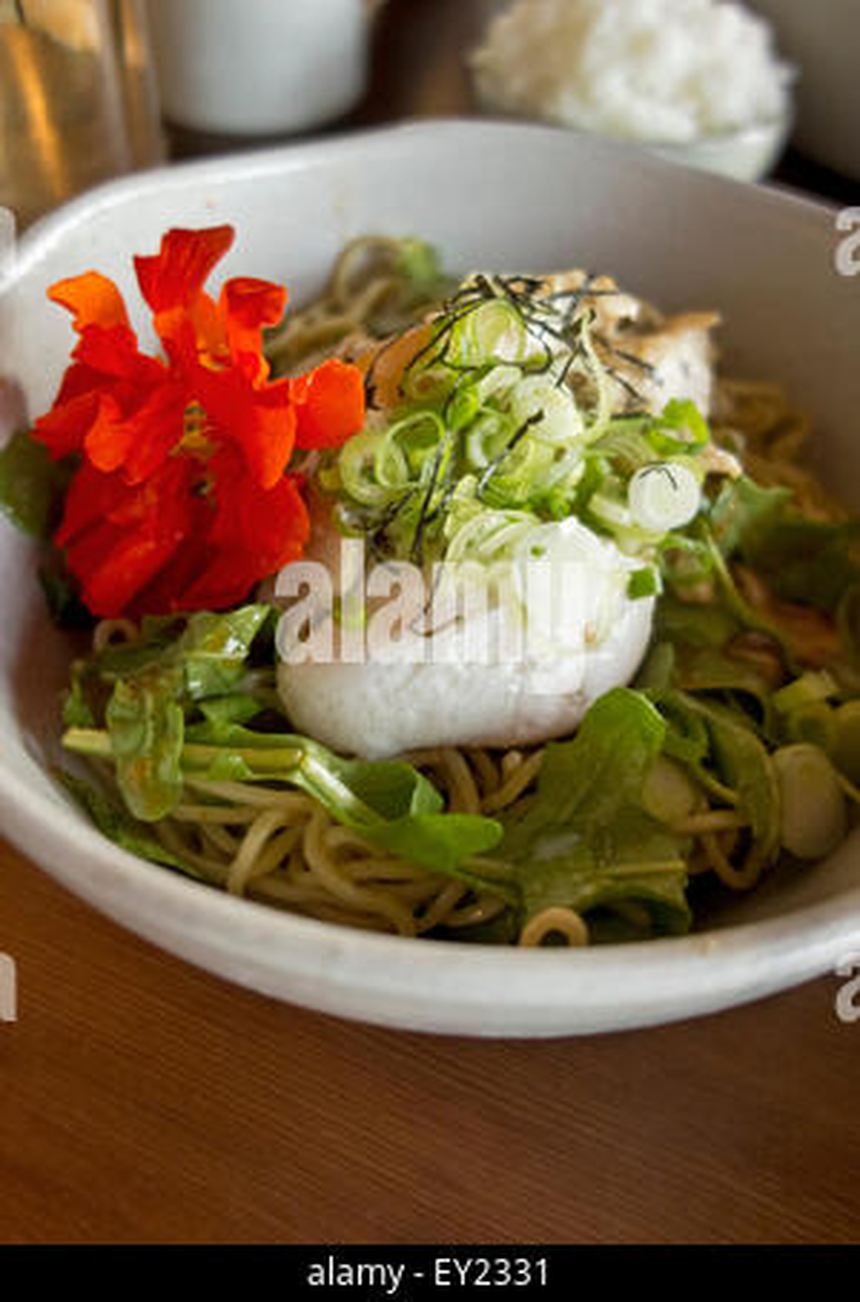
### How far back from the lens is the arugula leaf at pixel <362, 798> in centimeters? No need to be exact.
33

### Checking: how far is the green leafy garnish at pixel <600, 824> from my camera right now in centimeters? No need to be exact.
33

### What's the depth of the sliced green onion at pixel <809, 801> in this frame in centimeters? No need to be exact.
34

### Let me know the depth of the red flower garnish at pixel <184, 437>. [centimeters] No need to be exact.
34

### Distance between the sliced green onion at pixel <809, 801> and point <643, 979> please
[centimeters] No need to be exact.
8

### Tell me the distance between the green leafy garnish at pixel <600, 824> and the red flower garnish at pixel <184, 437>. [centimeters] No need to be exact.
11

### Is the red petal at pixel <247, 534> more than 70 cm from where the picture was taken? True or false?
False.

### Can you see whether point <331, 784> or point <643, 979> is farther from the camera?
point <331, 784>

